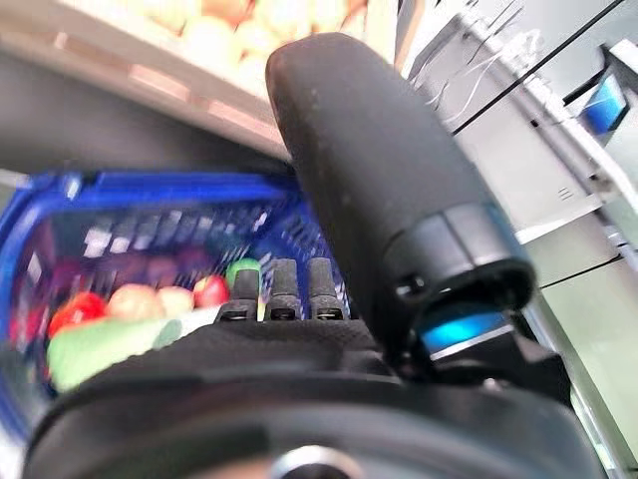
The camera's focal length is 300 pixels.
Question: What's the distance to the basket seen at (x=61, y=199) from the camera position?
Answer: ~11.2 in

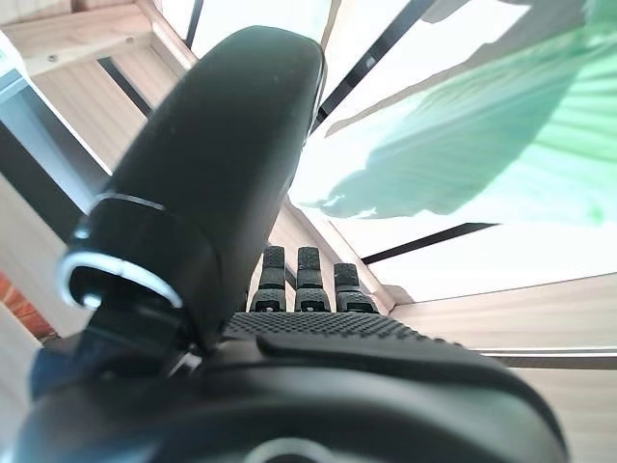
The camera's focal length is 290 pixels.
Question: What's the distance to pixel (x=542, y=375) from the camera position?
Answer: ~6.2 in

